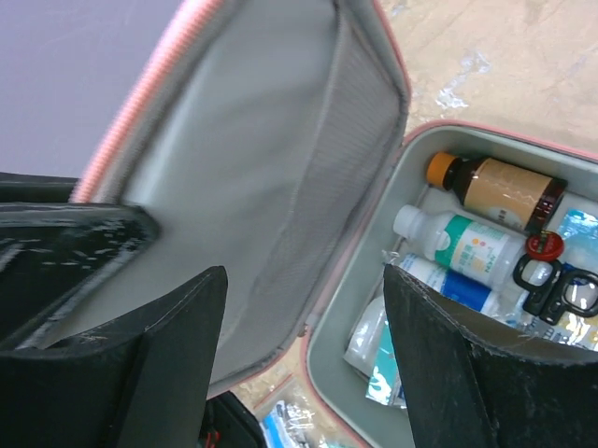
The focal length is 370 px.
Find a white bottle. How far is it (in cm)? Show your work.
Pixel: (465, 246)
Edge pixels: (399, 212), (514, 266)
Size in pixels = sqrt((514 - 399)^2 + (266 - 212)^2) = 127 px
Real size ≈ 9.9 cm
Distance = focal length * real size / size in pixels = 370 * 9.9 / 127 = 28.8 cm
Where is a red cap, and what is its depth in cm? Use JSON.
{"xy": [545, 246], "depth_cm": 27.8}
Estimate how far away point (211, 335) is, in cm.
12.7
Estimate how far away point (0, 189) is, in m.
0.110
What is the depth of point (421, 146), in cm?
29.6
